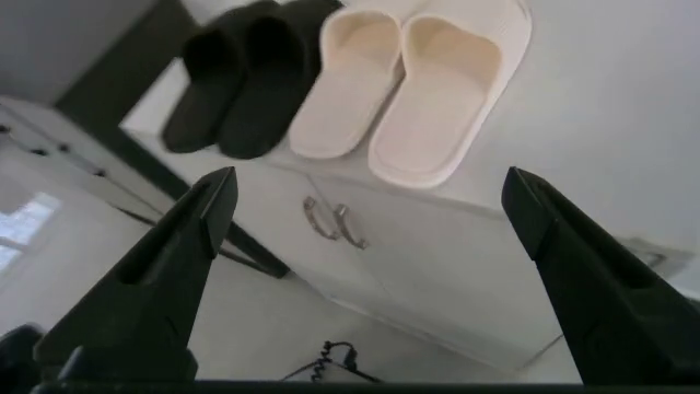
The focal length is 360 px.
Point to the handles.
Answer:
[314,223]

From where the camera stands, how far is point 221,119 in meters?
0.428

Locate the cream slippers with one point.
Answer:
(416, 81)

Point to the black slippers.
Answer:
[242, 76]

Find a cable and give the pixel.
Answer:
(327, 361)
